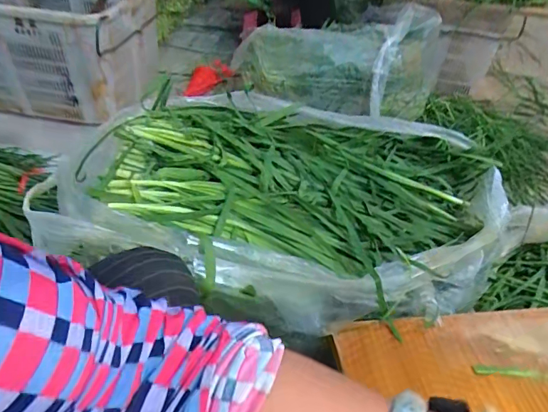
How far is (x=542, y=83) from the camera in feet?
5.708

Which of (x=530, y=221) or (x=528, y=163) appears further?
(x=528, y=163)

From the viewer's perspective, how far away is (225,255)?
0.448 metres

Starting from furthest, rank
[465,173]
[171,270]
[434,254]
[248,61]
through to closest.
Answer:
[248,61]
[465,173]
[434,254]
[171,270]

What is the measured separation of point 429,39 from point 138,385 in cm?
113.0

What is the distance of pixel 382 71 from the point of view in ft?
3.717

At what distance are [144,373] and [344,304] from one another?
312 millimetres

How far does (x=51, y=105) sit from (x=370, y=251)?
54.43 inches

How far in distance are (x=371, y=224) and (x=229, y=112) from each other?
0.282m

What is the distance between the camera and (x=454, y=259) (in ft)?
1.870

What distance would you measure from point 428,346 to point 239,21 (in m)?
1.762

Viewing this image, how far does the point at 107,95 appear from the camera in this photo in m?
1.337

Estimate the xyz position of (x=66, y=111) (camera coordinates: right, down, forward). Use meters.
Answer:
(-0.715, -0.325, 1.481)

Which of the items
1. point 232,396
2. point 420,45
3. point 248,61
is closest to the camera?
point 232,396

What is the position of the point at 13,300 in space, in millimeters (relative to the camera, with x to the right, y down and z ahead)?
(-107, 39, 177)

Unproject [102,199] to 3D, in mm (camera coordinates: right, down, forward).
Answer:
(-184, -7, 461)

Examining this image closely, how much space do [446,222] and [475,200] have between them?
61 millimetres

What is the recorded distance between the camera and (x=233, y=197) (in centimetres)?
51.2

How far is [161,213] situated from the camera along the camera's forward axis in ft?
1.547

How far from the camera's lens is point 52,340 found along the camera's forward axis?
183 mm

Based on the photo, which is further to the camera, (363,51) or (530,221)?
(363,51)

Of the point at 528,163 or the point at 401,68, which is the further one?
the point at 528,163

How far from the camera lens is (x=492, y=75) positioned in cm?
174.7
